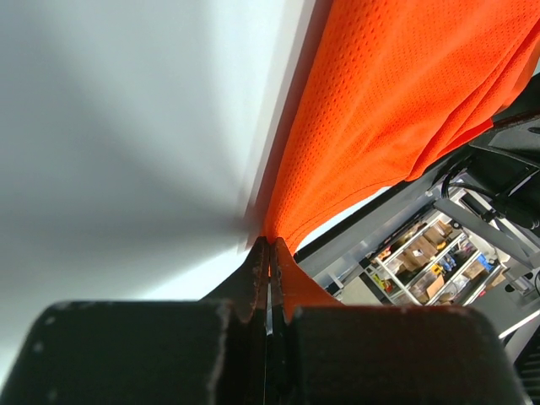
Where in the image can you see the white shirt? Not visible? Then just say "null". null
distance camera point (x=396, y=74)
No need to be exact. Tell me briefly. Maybe 0.12 m.
